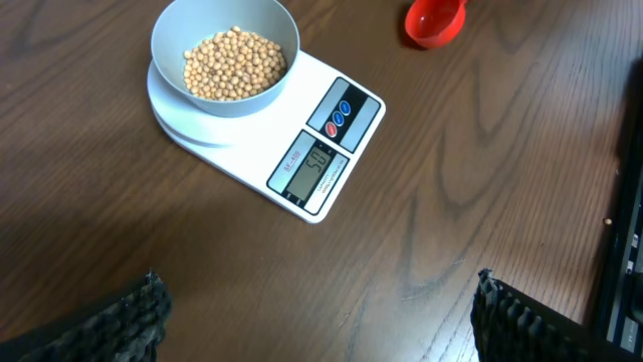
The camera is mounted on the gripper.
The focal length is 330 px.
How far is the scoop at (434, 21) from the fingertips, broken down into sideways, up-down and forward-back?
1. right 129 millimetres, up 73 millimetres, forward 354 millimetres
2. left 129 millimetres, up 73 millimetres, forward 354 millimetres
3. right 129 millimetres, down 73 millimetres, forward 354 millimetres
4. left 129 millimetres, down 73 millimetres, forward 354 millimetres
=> 1. right 129 millimetres, up 73 millimetres, forward 354 millimetres
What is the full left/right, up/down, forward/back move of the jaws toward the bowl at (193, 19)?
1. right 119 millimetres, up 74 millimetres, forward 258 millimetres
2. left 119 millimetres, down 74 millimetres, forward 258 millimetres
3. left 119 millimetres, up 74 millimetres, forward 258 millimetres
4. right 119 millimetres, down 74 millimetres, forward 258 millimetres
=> 3. left 119 millimetres, up 74 millimetres, forward 258 millimetres
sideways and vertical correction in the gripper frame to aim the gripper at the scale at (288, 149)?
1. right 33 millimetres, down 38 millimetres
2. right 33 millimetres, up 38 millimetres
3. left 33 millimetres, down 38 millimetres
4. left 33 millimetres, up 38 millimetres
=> 3. left 33 millimetres, down 38 millimetres
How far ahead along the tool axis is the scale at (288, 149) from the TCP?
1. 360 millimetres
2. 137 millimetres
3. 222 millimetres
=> 3. 222 millimetres
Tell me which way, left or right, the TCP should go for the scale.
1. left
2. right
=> 1. left
